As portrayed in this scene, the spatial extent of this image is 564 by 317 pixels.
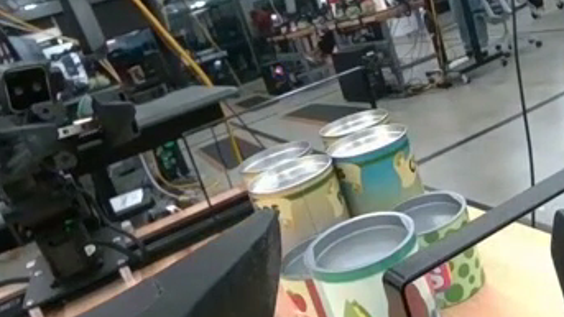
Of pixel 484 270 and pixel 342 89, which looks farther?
pixel 342 89

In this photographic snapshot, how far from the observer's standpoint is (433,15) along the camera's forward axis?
14.521 feet

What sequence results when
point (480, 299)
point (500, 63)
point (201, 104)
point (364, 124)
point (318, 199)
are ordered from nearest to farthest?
point (480, 299) < point (318, 199) < point (364, 124) < point (201, 104) < point (500, 63)

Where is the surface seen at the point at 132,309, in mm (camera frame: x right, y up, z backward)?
(-18, -18, -69)

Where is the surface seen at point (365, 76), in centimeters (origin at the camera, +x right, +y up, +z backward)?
(73.4, 71.1, -454.0)

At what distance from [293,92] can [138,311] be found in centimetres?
500.1

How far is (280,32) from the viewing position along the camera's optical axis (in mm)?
5017

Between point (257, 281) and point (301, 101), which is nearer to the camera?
point (257, 281)

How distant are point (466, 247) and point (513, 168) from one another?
2694 mm

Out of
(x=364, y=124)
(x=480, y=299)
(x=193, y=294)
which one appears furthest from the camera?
(x=364, y=124)

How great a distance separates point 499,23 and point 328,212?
5163 millimetres

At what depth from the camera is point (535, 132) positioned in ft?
9.492

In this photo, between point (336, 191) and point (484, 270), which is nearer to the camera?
point (484, 270)

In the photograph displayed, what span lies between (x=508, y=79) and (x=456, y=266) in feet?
13.827

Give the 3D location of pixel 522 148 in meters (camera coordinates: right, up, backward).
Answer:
(1.325, 0.052, -2.771)

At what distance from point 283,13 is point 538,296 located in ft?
16.297

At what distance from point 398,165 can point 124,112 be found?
30.9 centimetres

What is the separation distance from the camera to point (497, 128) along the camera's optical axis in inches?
126.30

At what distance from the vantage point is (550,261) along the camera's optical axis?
1.147 ft

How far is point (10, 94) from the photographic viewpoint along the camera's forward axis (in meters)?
0.579

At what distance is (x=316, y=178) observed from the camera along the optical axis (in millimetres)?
392

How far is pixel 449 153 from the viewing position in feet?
10.205

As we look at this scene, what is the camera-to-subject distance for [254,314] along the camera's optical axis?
8.9 centimetres
